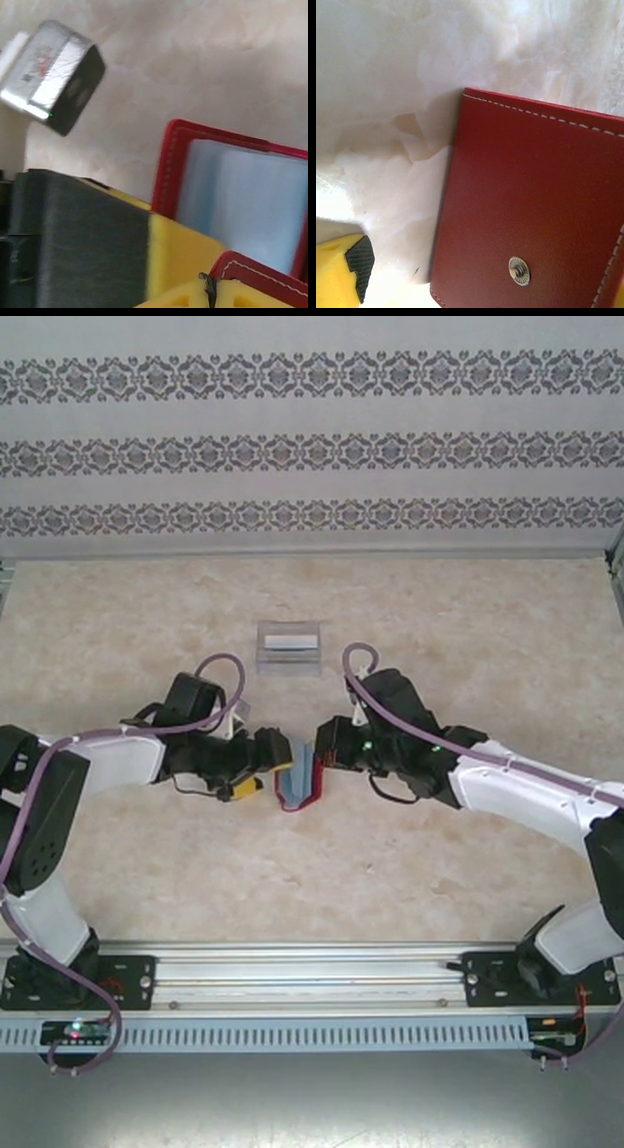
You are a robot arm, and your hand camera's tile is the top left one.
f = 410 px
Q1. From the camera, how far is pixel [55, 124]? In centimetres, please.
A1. 18.8 cm

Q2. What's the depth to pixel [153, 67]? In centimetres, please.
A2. 27.8 cm

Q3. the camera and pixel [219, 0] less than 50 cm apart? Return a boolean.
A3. true

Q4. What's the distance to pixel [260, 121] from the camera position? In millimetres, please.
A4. 213 mm

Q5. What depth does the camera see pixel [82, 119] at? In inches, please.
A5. 12.9 in

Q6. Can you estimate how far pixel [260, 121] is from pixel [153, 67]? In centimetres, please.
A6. 9.6 cm

